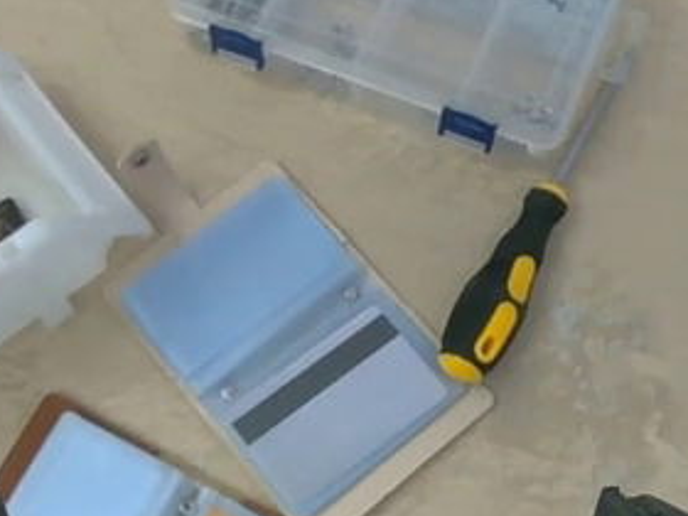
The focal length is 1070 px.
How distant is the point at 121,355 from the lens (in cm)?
48.7

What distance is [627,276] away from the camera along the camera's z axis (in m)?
0.504

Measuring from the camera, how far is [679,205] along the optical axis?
518 mm

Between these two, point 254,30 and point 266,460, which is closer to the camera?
point 266,460

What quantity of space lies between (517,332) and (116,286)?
0.605 feet

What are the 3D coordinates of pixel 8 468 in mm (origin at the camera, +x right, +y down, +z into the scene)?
(-147, 92, 461)

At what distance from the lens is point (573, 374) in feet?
1.592

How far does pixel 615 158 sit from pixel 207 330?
0.216 m

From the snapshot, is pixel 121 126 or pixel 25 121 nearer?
pixel 25 121

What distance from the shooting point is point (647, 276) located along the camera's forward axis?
0.504 metres

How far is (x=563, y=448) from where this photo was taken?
1.550 ft

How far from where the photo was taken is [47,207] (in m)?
0.510

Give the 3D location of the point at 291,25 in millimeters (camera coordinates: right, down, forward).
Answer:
(-26, -111, 512)

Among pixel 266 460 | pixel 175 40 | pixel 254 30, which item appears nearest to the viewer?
pixel 266 460

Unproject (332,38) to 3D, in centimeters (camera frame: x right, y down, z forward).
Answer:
(-0.6, -10.4, 51.0)

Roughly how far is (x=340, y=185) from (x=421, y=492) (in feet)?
0.499

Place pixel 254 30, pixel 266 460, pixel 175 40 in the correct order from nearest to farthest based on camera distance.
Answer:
pixel 266 460 < pixel 254 30 < pixel 175 40

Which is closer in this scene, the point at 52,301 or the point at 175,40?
the point at 52,301

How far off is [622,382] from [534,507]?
71 mm

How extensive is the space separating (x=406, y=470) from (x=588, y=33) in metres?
0.221

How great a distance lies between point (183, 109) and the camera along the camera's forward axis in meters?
0.537

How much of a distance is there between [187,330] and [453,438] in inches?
5.04

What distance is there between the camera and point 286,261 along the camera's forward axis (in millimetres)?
496
